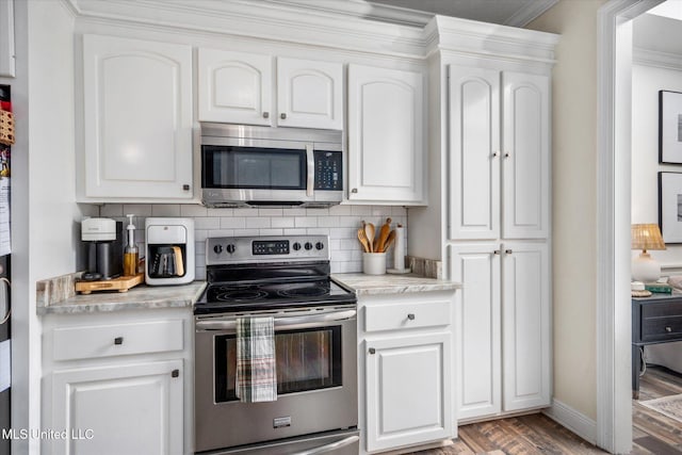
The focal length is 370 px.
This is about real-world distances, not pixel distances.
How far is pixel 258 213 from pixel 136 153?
73 centimetres

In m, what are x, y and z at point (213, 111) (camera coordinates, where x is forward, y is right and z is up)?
(1.91, -0.66, 0.60)

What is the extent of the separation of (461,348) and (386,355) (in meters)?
0.54

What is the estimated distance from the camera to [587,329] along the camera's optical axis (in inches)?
82.0

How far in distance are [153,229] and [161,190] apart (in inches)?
8.0

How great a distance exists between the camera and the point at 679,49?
9.67 feet

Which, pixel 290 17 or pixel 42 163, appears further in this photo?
pixel 290 17

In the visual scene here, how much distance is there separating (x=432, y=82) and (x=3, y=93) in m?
2.01

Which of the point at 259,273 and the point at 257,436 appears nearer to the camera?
the point at 257,436

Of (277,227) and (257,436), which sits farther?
(277,227)

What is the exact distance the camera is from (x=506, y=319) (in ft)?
7.18

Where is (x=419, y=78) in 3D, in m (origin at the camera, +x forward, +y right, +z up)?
(2.21, 0.47, 0.90)

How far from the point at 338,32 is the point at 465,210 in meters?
1.23

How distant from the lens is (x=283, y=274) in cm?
221

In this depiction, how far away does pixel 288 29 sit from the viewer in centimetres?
199

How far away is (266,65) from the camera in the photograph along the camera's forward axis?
1.97 metres

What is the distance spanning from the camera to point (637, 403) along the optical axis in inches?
98.4

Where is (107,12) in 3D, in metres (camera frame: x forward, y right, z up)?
(1.76, -1.12, 1.03)

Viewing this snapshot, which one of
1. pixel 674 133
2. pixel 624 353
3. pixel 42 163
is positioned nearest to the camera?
pixel 42 163

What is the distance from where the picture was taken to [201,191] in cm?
186

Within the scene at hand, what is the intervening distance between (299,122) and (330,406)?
4.80 ft

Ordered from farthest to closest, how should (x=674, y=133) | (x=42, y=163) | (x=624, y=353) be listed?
(x=674, y=133), (x=624, y=353), (x=42, y=163)

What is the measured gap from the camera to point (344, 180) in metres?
2.11
